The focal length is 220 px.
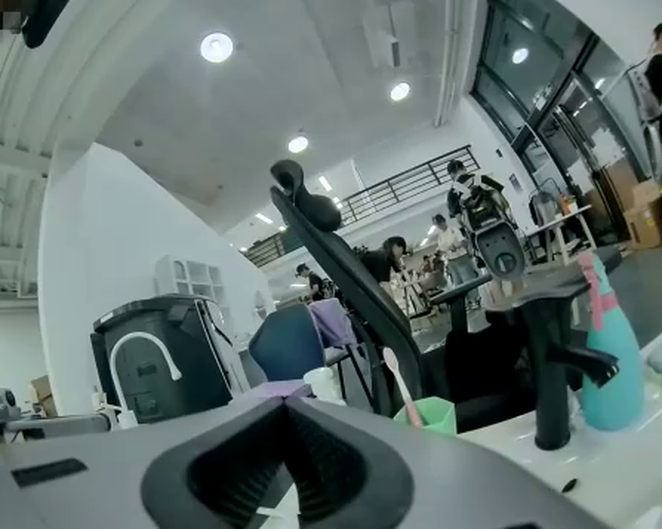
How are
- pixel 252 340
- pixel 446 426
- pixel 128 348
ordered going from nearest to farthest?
1. pixel 446 426
2. pixel 128 348
3. pixel 252 340

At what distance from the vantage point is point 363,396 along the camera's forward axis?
4.913 feet

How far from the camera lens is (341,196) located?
6.149m

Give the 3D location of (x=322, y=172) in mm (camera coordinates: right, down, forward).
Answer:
(-199, -2570, 6131)

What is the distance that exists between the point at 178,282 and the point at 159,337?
5.243ft

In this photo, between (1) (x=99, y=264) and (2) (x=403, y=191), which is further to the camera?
(2) (x=403, y=191)

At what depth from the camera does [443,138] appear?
5264 mm

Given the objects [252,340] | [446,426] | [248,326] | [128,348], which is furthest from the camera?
[248,326]

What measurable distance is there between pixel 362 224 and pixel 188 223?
156.48 inches

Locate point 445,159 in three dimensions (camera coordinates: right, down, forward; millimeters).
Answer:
(2857, -2606, 5231)

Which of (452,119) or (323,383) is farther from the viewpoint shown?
(452,119)

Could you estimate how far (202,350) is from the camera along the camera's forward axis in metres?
0.934

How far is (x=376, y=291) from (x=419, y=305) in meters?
3.457

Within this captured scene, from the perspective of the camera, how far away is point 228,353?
112.8 centimetres

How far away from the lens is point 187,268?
2307 millimetres

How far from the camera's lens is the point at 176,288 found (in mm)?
2022

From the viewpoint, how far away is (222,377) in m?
0.971

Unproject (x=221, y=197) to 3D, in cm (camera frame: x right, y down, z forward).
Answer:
(-279.2, -181.0, 531.9)

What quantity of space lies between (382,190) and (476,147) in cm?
255.7

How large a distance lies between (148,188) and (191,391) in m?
3.011

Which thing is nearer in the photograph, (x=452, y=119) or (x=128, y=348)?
(x=128, y=348)

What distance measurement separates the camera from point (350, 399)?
1.521 meters

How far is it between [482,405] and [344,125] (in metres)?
5.866
